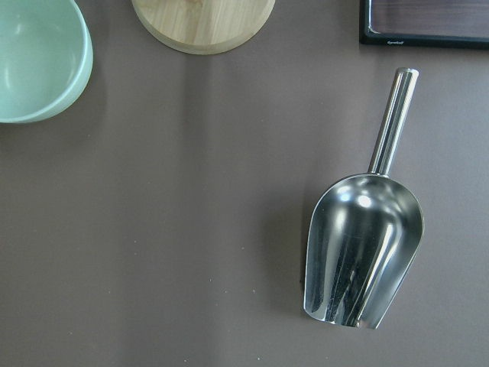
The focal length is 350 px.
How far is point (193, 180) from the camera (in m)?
0.35
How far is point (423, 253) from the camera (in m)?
0.34
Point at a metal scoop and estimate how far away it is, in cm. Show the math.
Position in the image: (365, 229)
Opposite edges: (334, 184), (421, 212)
Span in pixels = √((421 - 334)² + (212 - 184)²) = 91 px
True span ≈ 7.7 cm
Depth = focal length · true span / span in pixels = 350 · 7.7 / 91 = 29.6 cm
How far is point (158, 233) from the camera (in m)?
0.35
